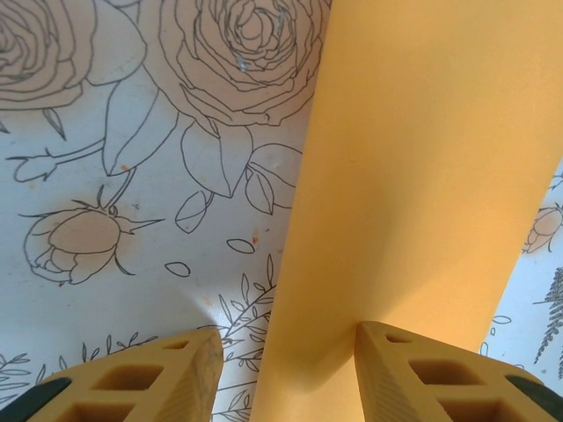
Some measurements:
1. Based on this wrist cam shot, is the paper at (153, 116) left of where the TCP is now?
Yes.
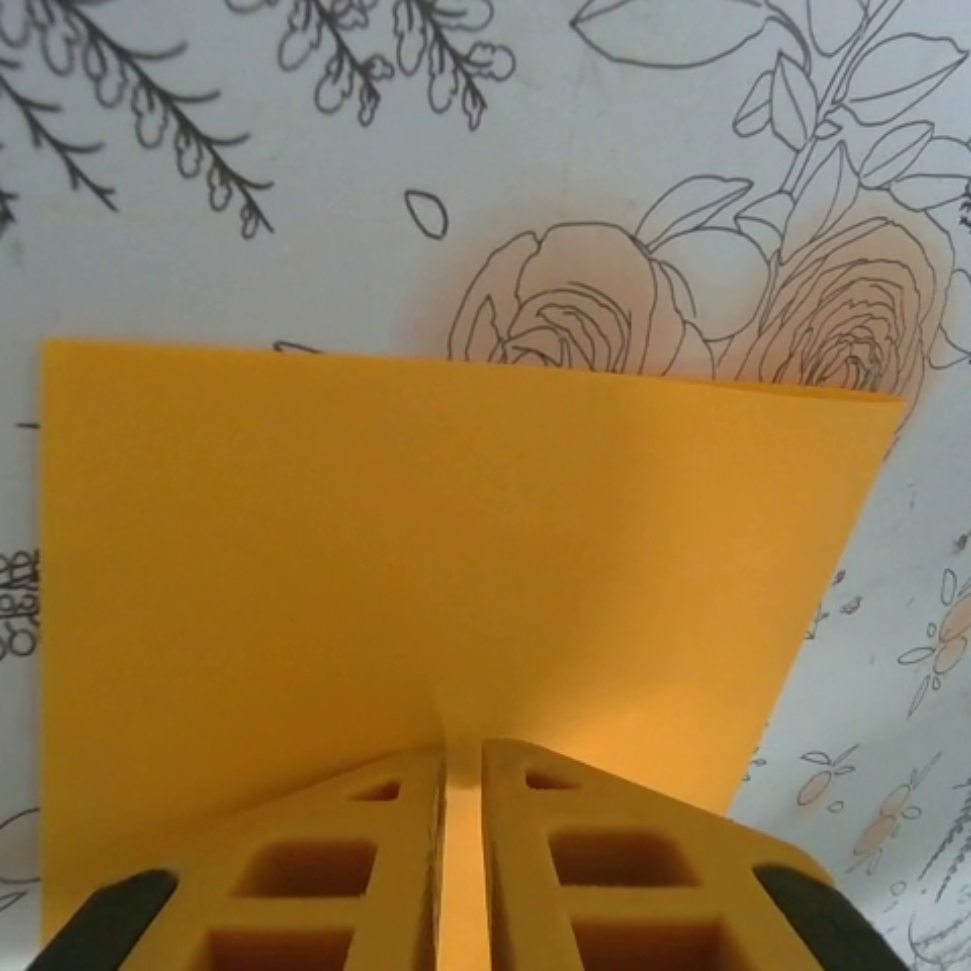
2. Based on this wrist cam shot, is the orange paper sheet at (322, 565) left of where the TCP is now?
Yes.
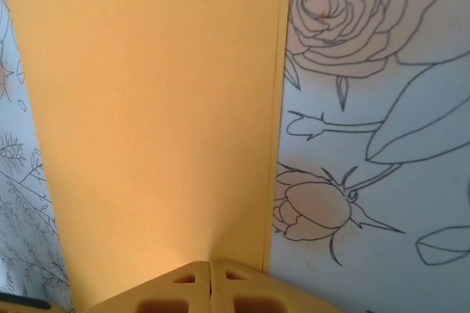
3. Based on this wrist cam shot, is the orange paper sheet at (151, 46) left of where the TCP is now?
Yes.
